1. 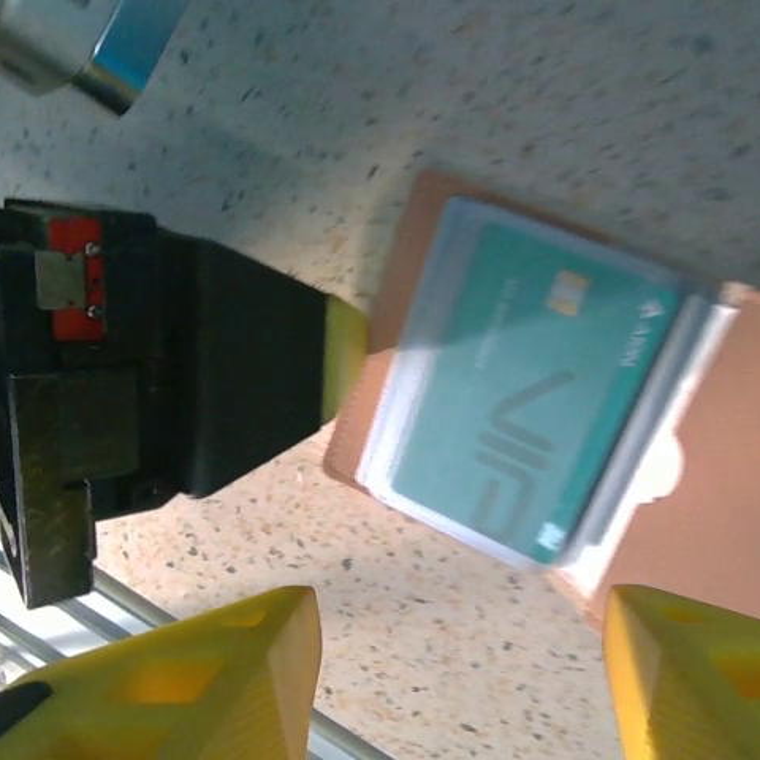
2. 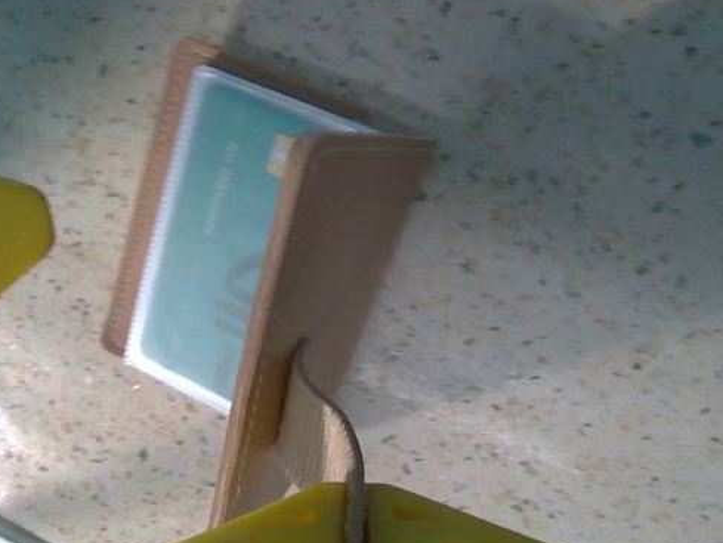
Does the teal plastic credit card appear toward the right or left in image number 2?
Left

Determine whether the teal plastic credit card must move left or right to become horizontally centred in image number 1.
Left

